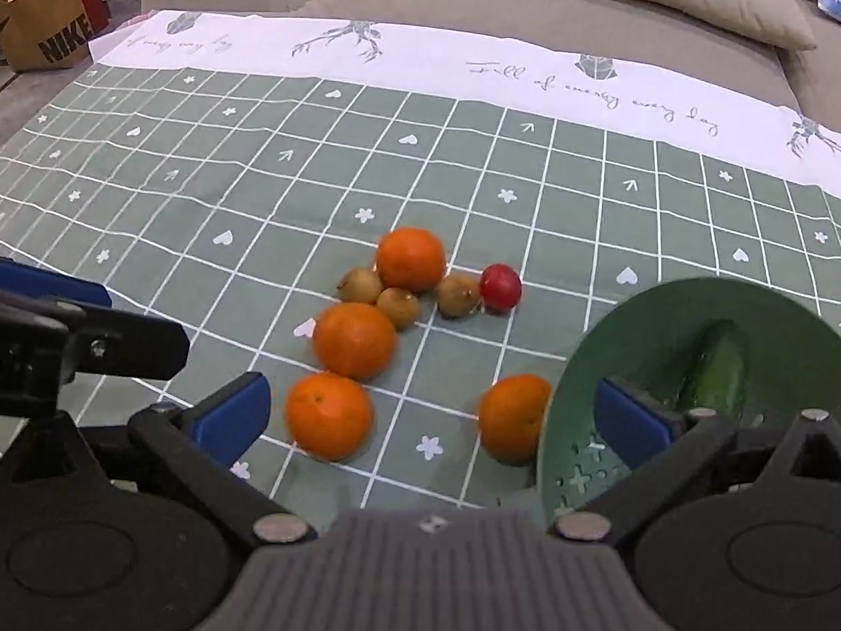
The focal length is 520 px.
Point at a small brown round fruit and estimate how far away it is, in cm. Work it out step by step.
Position in the image: (397, 303)
Edges: (384, 289), (414, 322)
Size in the image = √((414 − 384)² + (322 − 289)²) = 45 px
Physical size ≈ 2.6 cm
Distance = focal length × physical size ÷ size in the image = 520 × 2.6 ÷ 45 = 30.0 cm
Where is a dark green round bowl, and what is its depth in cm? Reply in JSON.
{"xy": [799, 362], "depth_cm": 22.9}
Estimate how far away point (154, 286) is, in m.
0.330
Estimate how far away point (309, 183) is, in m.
0.397
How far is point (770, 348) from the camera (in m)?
0.238
